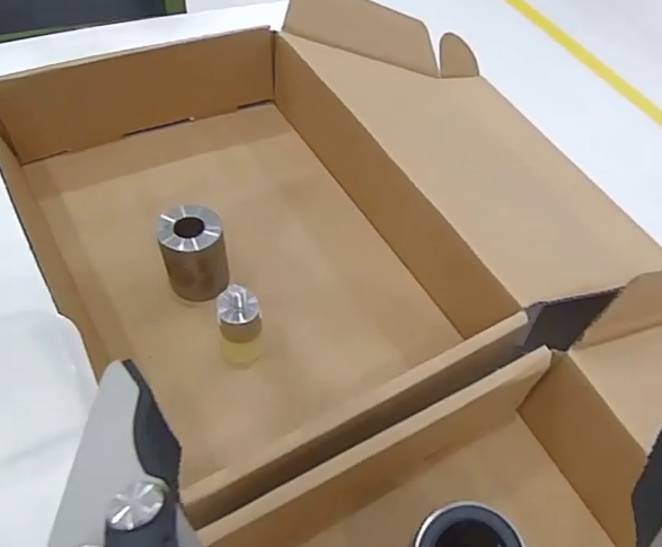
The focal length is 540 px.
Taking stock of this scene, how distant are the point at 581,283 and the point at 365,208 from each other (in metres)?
0.173

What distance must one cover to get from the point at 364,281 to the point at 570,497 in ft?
0.663

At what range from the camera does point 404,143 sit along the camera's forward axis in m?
0.404

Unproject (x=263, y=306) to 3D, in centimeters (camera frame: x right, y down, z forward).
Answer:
(-4.5, 2.2, 37.9)

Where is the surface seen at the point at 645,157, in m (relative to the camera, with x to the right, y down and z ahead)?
(0.952, -0.371, 1.533)

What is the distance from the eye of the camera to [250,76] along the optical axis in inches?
19.24

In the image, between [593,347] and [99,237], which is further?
[99,237]

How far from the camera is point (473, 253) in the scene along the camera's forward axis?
0.332 m

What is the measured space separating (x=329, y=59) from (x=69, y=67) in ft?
0.612

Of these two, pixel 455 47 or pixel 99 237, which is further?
pixel 455 47

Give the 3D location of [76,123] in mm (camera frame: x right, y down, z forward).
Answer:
(-185, -109, 448)

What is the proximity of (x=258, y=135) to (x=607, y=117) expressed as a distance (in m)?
1.539

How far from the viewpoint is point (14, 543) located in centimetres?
28.9

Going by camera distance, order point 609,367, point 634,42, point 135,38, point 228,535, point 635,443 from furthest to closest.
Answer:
point 634,42, point 135,38, point 609,367, point 635,443, point 228,535

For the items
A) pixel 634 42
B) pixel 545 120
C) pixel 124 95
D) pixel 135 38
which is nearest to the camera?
pixel 124 95

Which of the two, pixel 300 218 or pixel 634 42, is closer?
pixel 300 218

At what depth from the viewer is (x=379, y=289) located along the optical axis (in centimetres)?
39.0

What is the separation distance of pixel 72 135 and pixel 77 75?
0.158 ft

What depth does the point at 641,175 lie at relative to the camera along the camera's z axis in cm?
147.1

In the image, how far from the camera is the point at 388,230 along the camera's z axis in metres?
0.410

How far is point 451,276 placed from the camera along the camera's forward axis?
35.7cm

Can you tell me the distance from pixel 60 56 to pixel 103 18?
0.451 meters

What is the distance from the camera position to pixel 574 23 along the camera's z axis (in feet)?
6.750
